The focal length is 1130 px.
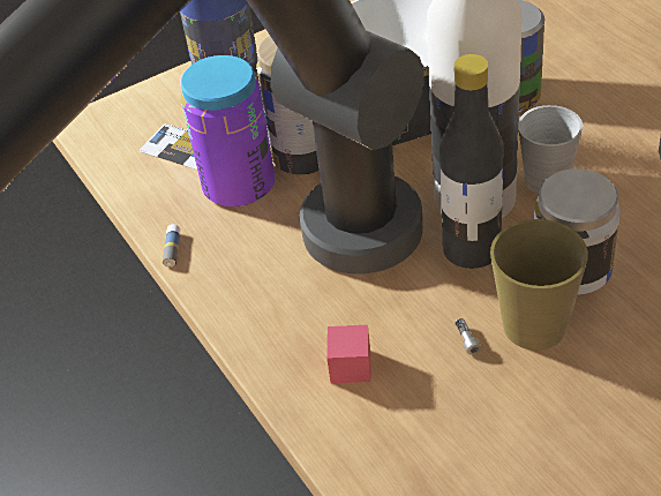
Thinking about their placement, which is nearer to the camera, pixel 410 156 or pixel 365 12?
pixel 410 156

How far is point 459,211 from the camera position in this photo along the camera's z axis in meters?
1.090

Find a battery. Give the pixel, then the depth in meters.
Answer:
(171, 246), 1.184 meters

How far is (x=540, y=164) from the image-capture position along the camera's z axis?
3.835 ft

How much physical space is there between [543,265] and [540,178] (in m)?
0.149

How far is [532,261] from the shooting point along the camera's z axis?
106.7 cm

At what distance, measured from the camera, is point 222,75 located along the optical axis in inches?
45.57

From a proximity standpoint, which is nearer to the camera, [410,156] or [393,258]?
[393,258]

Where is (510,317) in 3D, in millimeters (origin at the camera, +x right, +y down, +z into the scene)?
(166, 64, 1038)

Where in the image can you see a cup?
[548,132]

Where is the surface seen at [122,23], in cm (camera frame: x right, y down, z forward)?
(-13.5, -14.6, 74.7)

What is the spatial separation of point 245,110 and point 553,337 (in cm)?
38.1

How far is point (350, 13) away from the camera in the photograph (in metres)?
0.955

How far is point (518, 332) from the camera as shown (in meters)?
1.048

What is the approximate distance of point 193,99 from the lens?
1141mm

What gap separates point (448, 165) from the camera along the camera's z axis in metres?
1.058

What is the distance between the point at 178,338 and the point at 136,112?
879 millimetres

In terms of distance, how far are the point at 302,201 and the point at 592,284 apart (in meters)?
0.330

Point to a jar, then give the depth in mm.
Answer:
(227, 130), 1156 mm
